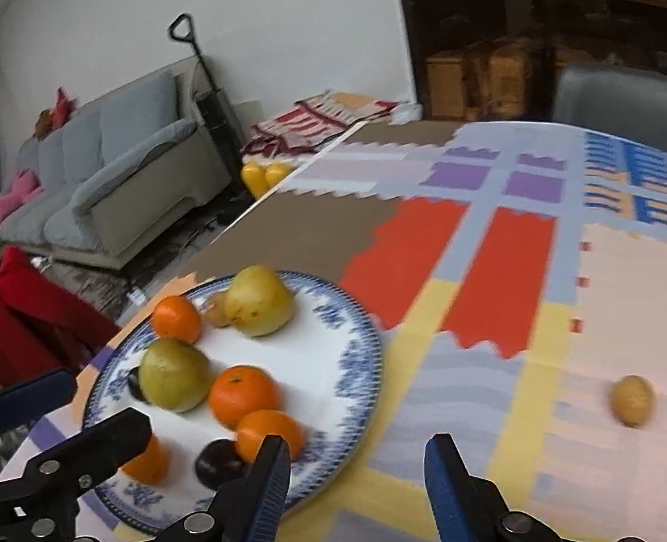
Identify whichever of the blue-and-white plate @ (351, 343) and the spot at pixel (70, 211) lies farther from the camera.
the spot at pixel (70, 211)
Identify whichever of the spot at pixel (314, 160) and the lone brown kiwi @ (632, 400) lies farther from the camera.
the spot at pixel (314, 160)
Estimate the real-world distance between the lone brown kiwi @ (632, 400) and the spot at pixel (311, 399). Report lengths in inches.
~7 inches
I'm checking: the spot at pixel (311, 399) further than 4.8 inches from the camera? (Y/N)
Y
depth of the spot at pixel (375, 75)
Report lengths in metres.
~1.52 metres
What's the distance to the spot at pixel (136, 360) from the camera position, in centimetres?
~29 centimetres
